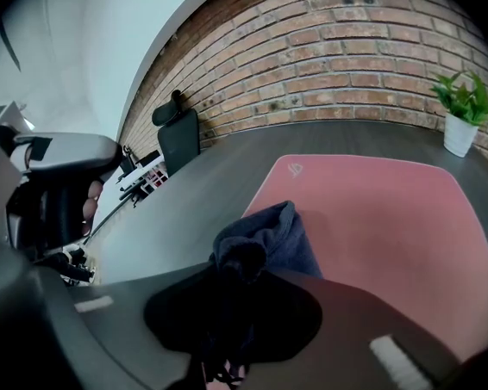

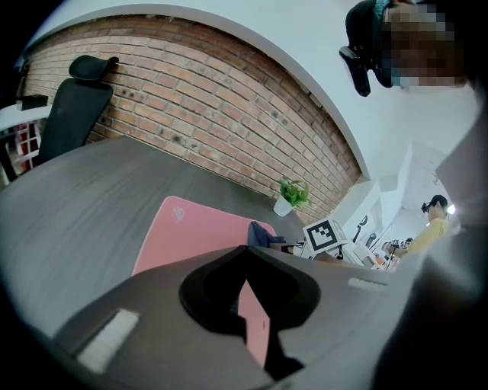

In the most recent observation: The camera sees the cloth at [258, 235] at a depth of 345 mm.
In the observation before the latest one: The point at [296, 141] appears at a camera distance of 358 mm.
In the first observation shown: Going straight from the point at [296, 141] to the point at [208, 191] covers 290 mm.
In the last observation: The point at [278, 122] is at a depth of 555 mm.
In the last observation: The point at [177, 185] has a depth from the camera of 363 mm.
